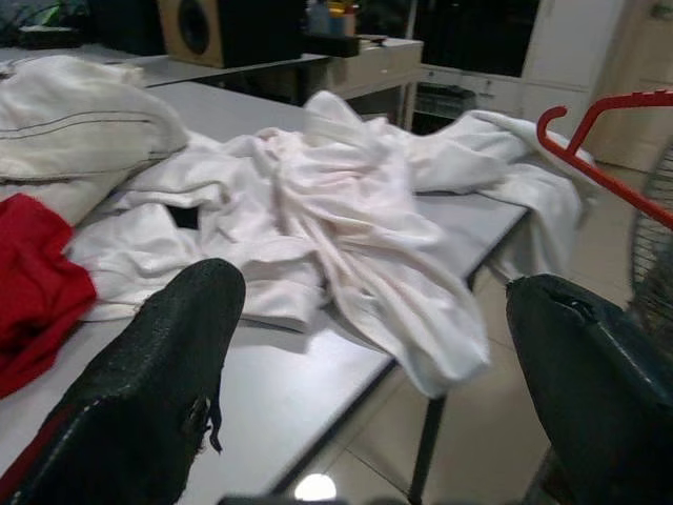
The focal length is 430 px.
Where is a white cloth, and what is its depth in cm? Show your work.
Position in the image: (80, 125)
Endpoints: (93, 63), (93, 207)
Apparent span = 207 - 63 = 144 px
True span: about 10.2 cm
Depth = focal length * true span / apparent span = 430 * 10.2 / 144 = 30.5 cm
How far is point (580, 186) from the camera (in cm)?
46.8
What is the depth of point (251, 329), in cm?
24.9
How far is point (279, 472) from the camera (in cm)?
18.2
